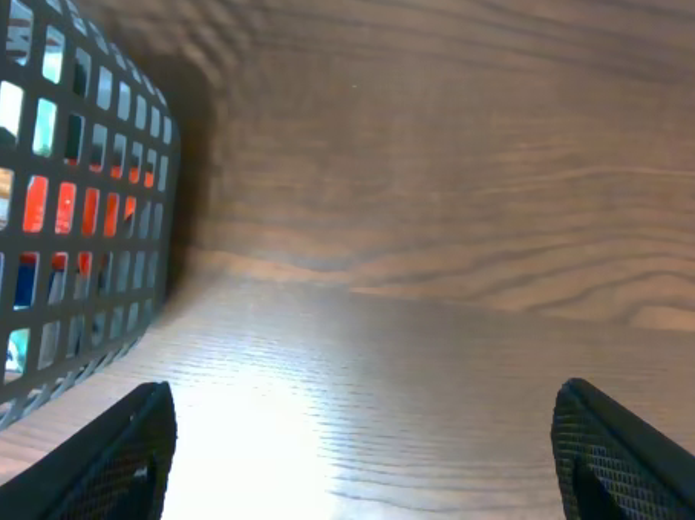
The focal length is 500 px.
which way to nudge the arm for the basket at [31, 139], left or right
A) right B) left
B)
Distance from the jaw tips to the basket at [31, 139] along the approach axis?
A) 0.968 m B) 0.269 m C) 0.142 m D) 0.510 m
C)
